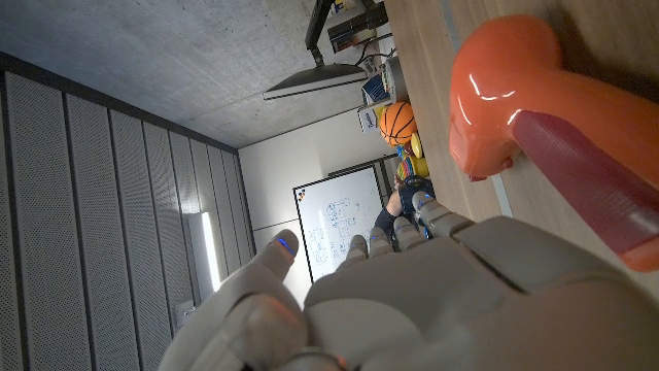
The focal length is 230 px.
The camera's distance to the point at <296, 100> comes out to 6.4 feet.
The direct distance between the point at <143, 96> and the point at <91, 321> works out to 4.0 feet.
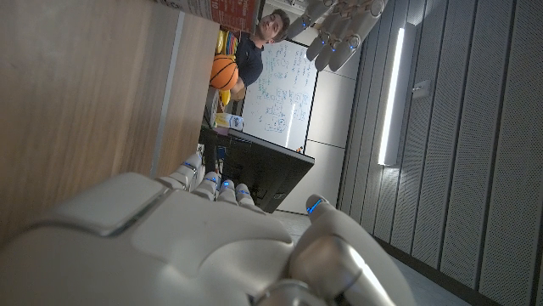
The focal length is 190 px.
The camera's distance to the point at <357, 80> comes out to 8.1 feet.
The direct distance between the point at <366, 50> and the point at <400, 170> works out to 5.1 feet.
